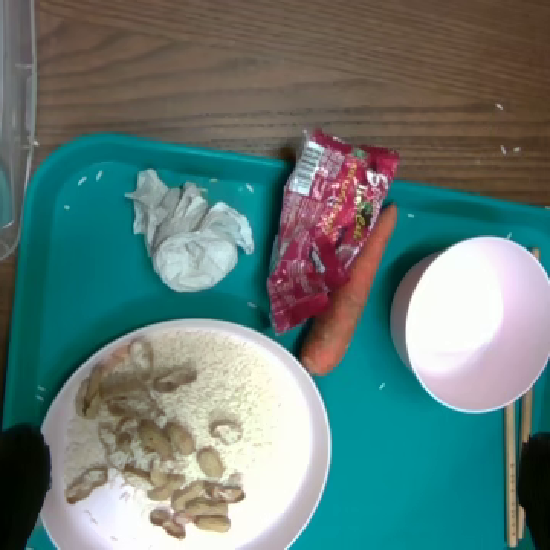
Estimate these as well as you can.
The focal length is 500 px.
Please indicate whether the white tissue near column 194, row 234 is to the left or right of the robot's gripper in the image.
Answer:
Left.
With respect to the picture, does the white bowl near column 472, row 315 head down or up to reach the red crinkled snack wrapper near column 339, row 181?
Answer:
Up.
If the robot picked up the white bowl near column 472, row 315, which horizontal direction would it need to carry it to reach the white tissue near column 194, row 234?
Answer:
Left.
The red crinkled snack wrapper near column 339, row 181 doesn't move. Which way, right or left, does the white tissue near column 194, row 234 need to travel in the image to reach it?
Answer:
Right.
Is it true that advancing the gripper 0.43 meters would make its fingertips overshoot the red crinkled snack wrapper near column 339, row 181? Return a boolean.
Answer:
True
